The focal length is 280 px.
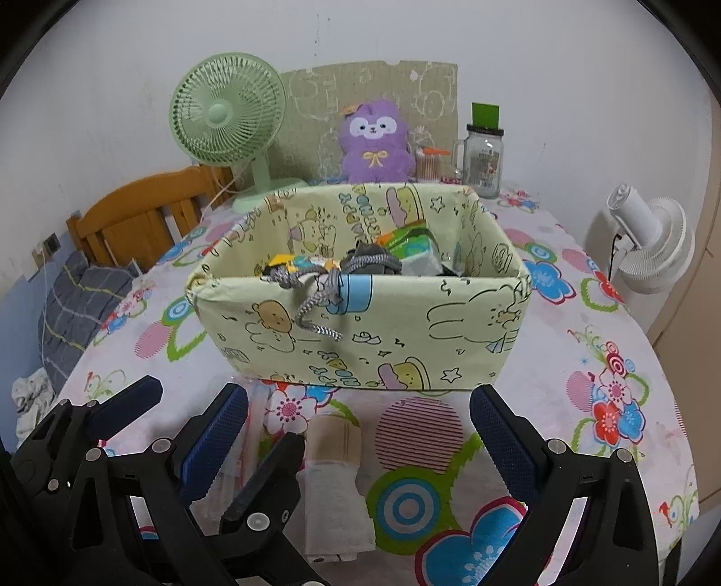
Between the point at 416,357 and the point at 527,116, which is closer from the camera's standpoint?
the point at 416,357

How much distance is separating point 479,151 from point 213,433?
53.7 centimetres

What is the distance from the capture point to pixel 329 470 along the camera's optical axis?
142mm

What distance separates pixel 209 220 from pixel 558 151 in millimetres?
830

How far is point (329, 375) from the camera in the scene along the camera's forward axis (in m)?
0.18

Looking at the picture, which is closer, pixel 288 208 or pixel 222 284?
pixel 222 284

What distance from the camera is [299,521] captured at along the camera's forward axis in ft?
0.41

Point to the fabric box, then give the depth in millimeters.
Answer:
[361,334], 147 millimeters

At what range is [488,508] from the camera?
0.391 ft

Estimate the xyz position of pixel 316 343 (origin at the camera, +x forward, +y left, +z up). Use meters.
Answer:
(0.154, 0.024, -0.019)

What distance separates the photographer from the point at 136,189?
59.6 cm

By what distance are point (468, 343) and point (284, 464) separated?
0.11 metres

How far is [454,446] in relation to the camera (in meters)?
0.15

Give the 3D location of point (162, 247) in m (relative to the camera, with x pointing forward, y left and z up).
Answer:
(0.748, 0.656, 0.205)

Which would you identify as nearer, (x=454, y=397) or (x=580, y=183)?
(x=454, y=397)

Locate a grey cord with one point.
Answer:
(303, 313)

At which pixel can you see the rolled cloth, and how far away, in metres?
(336, 478), 0.140 metres

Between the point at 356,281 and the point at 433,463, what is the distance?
0.12 m

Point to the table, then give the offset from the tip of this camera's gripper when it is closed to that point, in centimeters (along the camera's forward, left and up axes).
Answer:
(586, 361), offset (5.2, -20.1, -1.0)

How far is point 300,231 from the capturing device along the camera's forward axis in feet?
0.89

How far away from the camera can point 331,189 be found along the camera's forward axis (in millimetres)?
240
